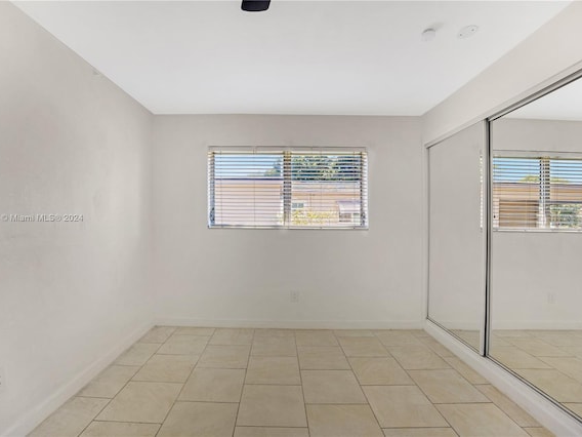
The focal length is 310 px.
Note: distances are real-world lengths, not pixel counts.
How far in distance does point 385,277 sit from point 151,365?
2637 mm

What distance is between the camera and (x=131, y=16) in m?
1.85

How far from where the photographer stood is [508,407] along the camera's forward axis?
219 cm

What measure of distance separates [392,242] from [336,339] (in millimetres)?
1289

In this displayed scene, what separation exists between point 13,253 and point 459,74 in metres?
3.47

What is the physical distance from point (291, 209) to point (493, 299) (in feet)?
7.01

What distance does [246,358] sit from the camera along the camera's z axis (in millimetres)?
2855

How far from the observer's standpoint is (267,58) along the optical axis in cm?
236

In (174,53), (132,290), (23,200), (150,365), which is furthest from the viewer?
(132,290)

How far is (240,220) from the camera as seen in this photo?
3.68m

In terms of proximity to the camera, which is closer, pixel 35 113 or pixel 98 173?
pixel 35 113

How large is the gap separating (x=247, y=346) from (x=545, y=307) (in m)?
2.50

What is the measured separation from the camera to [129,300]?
3087 mm

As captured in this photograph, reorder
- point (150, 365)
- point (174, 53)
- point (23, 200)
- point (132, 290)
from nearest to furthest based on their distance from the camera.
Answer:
point (23, 200) → point (174, 53) → point (150, 365) → point (132, 290)

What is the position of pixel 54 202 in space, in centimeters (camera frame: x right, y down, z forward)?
(-162, -11, 205)

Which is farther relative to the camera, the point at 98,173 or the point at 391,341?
the point at 391,341

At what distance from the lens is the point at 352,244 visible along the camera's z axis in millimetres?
3677

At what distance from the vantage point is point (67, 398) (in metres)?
2.13

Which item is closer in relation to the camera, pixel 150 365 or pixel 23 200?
pixel 23 200

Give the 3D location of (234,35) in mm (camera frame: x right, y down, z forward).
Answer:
(-386, -1232, 2059)

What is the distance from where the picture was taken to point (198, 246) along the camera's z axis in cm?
365

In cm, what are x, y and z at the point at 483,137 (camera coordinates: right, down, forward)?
(163, -68, 268)

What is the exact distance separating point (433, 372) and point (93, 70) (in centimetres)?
380
